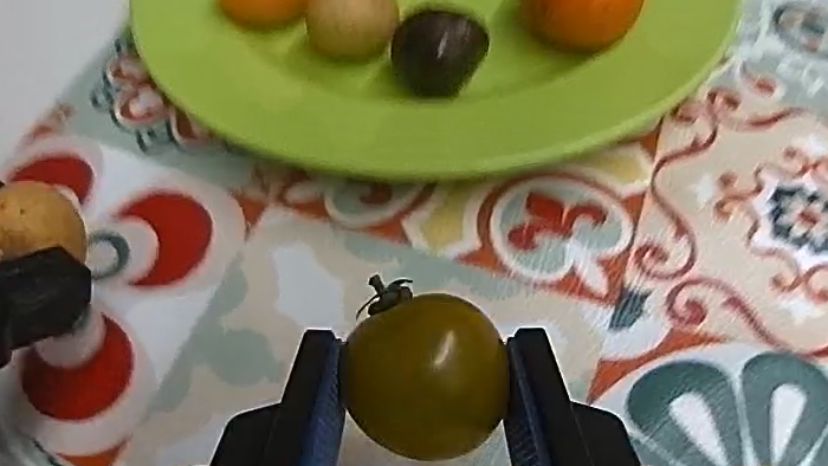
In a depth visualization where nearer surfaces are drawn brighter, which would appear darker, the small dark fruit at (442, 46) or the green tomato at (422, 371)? The small dark fruit
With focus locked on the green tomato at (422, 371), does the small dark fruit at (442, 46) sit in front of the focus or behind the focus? Behind the focus
